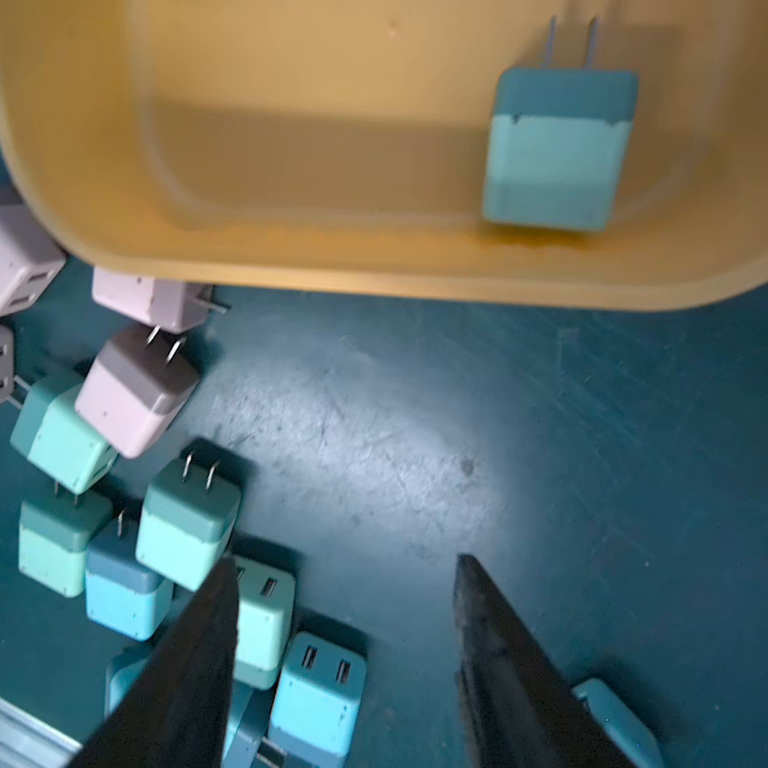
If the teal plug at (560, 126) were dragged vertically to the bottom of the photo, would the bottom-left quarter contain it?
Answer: No.
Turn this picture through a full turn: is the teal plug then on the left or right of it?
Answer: Right.
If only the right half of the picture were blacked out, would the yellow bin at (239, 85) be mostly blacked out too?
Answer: No.
